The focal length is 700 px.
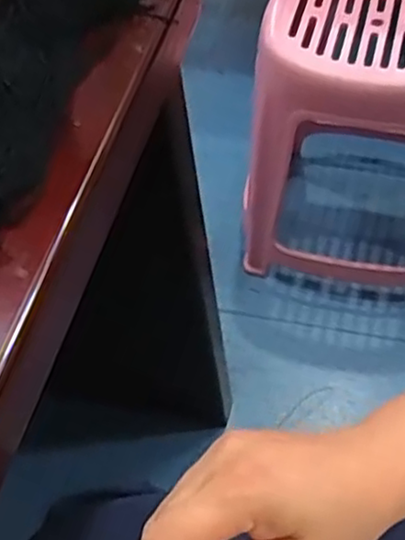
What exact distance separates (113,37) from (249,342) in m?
0.73

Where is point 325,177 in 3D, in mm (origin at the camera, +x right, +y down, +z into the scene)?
(251, -185, 1394)

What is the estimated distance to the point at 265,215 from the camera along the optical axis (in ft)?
3.67

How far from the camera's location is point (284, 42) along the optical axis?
948 millimetres

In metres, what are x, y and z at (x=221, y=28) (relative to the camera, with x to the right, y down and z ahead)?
(0.048, -0.530, 1.554)

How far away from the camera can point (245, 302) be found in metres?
1.22

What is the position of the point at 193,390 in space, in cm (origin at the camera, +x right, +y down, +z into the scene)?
(-1.0, 18.3, 107.1)

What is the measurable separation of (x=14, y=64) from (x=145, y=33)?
0.10m

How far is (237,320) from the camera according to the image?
1.19 meters

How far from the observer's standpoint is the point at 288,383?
112.6 cm

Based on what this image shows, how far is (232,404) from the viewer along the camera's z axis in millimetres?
1089

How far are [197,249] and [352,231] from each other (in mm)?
508

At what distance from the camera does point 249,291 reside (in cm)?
123.0

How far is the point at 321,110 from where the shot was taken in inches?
37.19

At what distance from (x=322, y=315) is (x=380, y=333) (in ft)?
0.34

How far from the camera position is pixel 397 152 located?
135.0 centimetres

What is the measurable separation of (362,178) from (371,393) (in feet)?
1.50
